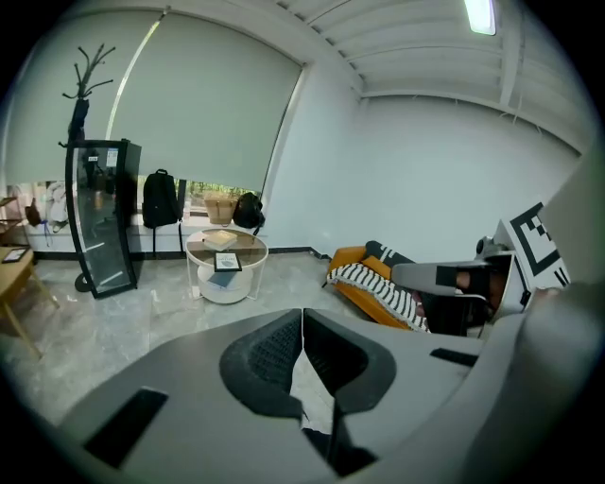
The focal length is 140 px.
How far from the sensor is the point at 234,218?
1.558 m

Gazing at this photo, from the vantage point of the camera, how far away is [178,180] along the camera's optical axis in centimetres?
113.4

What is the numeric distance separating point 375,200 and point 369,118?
1.370 metres

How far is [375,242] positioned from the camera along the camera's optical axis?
5.763 ft

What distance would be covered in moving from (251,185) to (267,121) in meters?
0.830

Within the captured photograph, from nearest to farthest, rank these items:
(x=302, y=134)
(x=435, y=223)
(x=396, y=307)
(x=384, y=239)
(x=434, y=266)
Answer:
(x=434, y=266) → (x=396, y=307) → (x=435, y=223) → (x=302, y=134) → (x=384, y=239)

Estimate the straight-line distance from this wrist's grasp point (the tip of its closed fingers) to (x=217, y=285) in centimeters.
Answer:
107.7

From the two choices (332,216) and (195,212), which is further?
(332,216)

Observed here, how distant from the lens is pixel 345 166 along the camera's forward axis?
2082 millimetres

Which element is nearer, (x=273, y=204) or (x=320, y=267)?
(x=273, y=204)

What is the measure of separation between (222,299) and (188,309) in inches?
11.26

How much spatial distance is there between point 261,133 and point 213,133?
55.9cm

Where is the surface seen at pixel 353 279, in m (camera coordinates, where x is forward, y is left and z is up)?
(1.297, -0.480, -0.374)

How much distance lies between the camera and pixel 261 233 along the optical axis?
180.3 cm

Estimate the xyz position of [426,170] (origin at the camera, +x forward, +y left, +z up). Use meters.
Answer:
(1.292, -1.484, 0.835)

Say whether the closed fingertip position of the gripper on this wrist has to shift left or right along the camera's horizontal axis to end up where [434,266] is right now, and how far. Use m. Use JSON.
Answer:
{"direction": "right", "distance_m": 0.126}

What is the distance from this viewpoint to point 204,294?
956 millimetres

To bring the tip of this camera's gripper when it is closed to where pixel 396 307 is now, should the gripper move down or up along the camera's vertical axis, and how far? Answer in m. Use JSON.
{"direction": "down", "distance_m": 0.519}

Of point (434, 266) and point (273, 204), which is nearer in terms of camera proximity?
point (434, 266)

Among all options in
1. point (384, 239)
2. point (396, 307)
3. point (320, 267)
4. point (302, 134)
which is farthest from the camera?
point (320, 267)

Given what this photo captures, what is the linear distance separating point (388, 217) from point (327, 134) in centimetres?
142.0

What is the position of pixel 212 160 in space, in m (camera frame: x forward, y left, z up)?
(1.264, 0.968, 0.858)

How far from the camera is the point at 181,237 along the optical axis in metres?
1.189

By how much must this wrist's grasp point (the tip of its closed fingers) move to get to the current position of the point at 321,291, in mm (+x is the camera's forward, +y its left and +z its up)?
(1487, -214, -545)

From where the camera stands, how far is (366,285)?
4.029ft

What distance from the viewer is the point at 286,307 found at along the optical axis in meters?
1.233

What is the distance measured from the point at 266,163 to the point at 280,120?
593 millimetres
